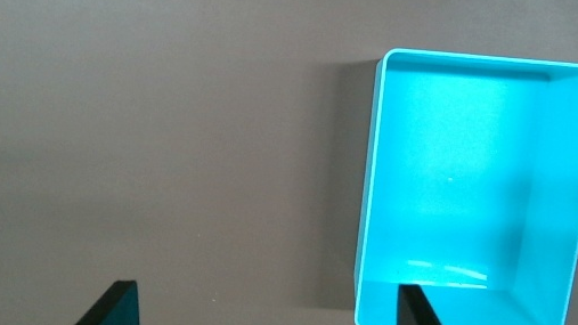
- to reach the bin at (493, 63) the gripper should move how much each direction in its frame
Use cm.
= 23.0 to the right, 9.9 up, 34.2 forward
